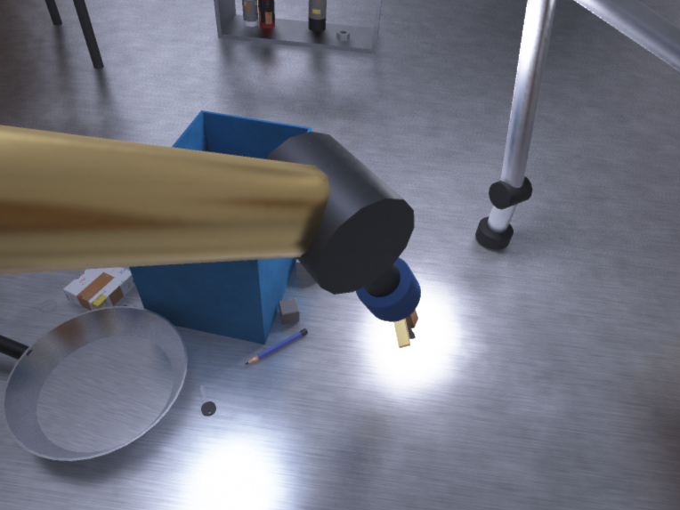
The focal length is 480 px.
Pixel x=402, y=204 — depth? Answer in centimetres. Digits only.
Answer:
39.4
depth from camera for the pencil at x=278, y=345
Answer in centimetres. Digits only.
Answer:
76.4
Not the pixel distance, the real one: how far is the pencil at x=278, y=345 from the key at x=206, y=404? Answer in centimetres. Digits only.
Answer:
13.7
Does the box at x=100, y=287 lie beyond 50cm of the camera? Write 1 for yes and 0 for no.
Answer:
1
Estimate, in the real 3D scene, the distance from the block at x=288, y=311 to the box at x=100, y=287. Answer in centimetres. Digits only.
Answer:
31.7
